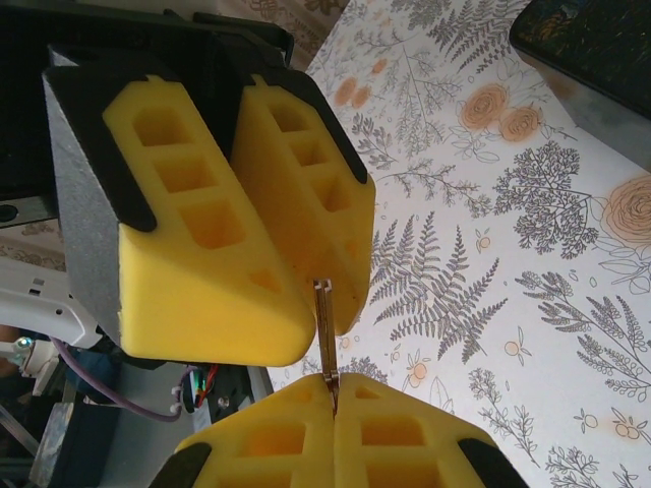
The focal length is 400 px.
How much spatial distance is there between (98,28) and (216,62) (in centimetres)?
2.8

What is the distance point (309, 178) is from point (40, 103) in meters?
0.065

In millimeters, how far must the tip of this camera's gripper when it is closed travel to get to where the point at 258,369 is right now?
361

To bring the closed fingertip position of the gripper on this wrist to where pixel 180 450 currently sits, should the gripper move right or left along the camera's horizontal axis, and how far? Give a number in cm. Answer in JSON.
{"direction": "left", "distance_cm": 2.5}

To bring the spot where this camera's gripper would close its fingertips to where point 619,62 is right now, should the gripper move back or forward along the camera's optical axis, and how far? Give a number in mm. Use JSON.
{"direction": "forward", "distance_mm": 63}

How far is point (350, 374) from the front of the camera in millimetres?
90

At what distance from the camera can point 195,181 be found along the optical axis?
8.2 cm

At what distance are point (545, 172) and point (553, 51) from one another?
94 mm

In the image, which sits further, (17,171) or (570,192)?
(570,192)

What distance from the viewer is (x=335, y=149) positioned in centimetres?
10.5

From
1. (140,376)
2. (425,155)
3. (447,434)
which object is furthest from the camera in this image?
(140,376)

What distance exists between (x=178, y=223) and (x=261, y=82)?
0.051 meters

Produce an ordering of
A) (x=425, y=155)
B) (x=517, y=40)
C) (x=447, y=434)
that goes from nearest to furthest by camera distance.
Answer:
1. (x=447, y=434)
2. (x=517, y=40)
3. (x=425, y=155)

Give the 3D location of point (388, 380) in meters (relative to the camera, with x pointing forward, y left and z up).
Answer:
(0.294, -0.044, -0.102)

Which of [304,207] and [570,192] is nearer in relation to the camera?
[304,207]

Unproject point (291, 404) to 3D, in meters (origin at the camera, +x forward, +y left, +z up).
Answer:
(0.076, 0.007, -0.031)

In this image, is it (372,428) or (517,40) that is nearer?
(372,428)

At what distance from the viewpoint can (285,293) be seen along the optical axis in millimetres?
75

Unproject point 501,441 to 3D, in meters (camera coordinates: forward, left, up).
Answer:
(0.222, -0.098, -0.112)

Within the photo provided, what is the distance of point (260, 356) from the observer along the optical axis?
0.260ft

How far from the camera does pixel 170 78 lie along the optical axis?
0.285 feet

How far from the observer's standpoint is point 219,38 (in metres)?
0.106

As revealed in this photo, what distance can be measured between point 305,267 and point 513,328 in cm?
18.8

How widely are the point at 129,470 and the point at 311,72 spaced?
0.647m

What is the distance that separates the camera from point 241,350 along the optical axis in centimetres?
7.8

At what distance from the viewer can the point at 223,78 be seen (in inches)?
4.13

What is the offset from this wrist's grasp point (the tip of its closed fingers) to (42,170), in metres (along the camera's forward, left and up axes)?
(0.010, 0.076, 0.055)
